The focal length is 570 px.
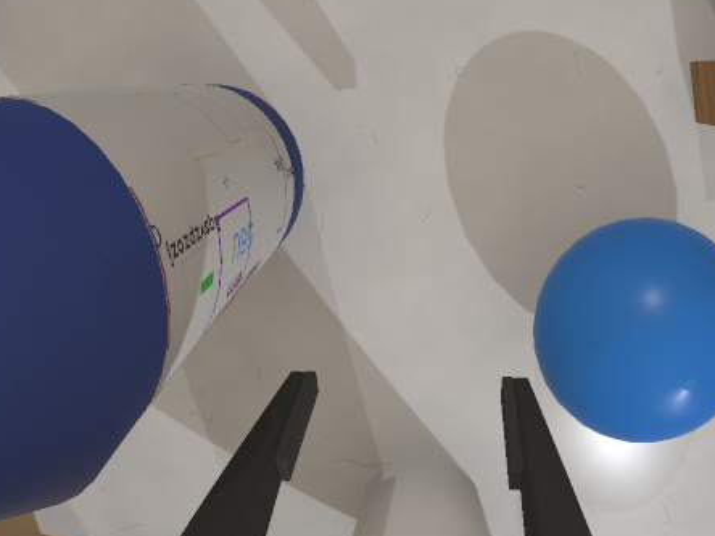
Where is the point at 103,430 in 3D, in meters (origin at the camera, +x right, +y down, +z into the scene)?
(-0.034, 0.021, 0.068)

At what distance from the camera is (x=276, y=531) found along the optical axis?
0.755 feet

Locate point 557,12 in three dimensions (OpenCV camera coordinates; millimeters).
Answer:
(59, -80, 155)

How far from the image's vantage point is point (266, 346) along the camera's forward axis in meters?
0.201

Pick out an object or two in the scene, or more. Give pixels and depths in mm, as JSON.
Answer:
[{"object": "ball", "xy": [643, 330], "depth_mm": 120}, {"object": "bottle", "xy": [2, 308], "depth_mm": 54}]

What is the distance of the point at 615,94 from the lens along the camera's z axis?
161 millimetres

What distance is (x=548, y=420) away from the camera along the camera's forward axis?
0.199 meters

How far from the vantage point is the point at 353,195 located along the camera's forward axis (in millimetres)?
181

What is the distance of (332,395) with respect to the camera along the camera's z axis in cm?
20.4

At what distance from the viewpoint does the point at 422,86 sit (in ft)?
0.550

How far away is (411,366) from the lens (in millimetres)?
197
